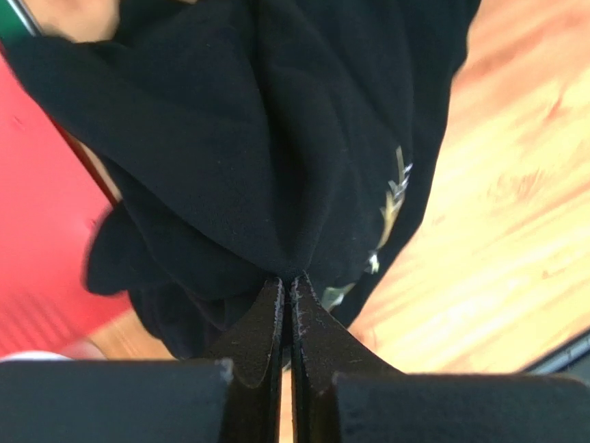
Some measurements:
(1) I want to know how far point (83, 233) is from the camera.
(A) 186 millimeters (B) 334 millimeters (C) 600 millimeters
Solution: (B) 334 millimeters
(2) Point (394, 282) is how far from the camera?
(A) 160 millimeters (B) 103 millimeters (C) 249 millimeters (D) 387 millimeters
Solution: (D) 387 millimeters
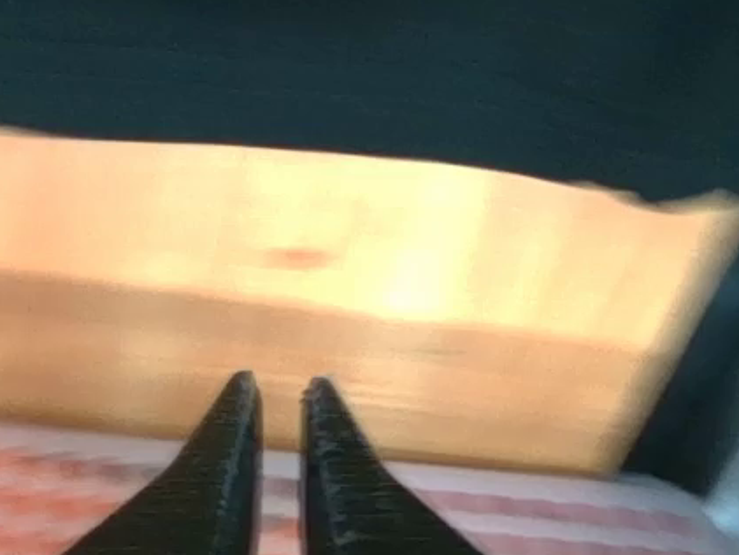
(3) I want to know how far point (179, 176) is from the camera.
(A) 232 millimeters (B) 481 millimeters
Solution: (A) 232 millimeters
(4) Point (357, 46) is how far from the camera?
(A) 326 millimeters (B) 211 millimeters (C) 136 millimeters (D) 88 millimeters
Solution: (B) 211 millimeters
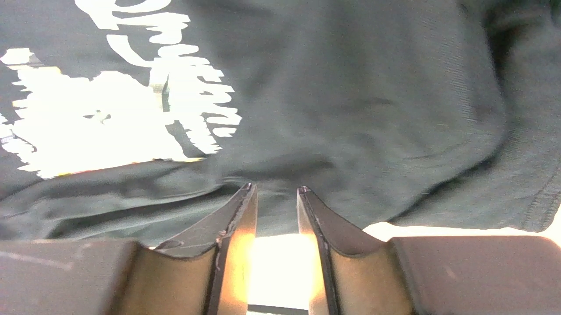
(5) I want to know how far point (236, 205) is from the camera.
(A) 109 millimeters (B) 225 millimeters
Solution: (A) 109 millimeters
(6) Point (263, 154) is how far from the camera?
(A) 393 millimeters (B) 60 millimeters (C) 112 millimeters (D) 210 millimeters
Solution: (D) 210 millimeters
